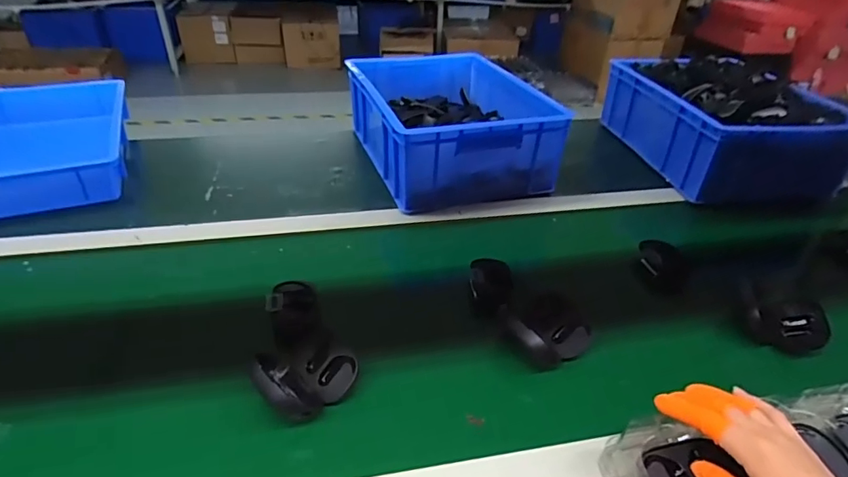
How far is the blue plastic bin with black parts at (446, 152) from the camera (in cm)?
94.7
